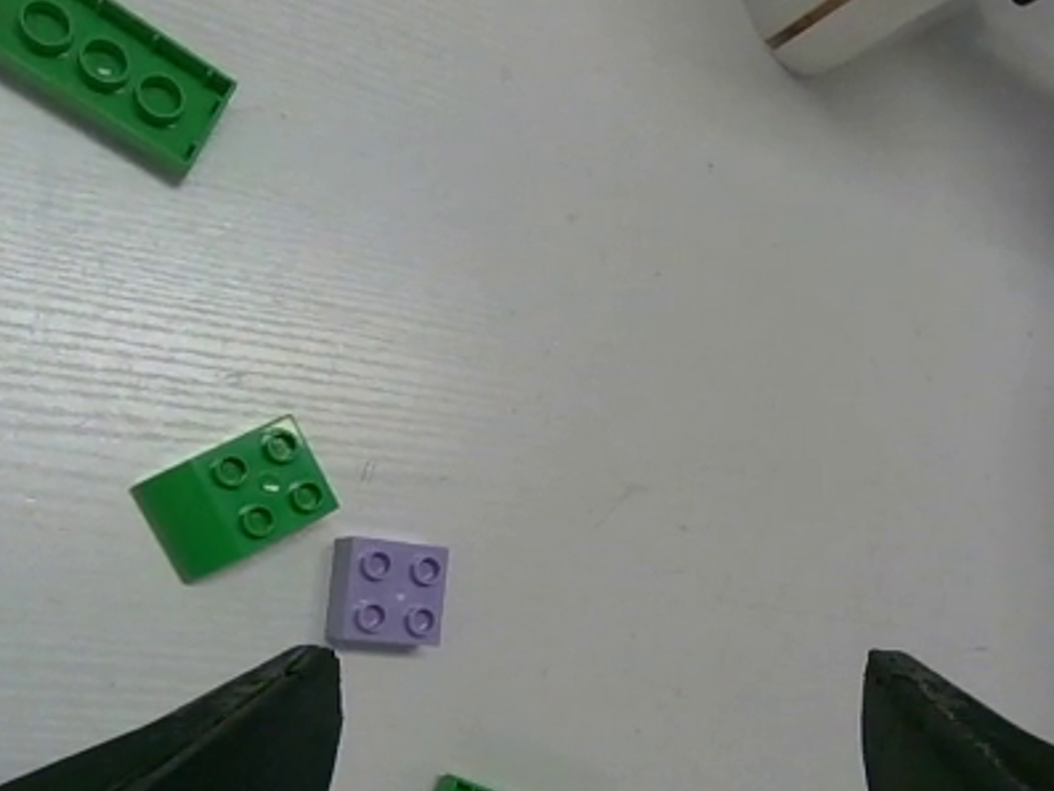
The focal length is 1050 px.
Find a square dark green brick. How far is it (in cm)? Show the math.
Position in the image: (256, 489)
Edges: (157, 537), (313, 459)
Apparent span = √((313 - 157)² + (537 - 459)²) = 174 px
Real span ≈ 5.0 cm
Depth = focal length · real span / apparent span = 1050 · 5.0 / 174 = 30.2 cm
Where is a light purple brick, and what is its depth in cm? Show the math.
Position in the image: (391, 582)
Edges: (330, 589), (441, 601)
Apparent span = √((441 - 330)² + (601 - 589)²) = 112 px
Real span ≈ 3.4 cm
Depth = focal length · real span / apparent span = 1050 · 3.4 / 112 = 31.9 cm
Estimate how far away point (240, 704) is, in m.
0.116
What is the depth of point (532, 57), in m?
0.372
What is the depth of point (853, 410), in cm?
44.9
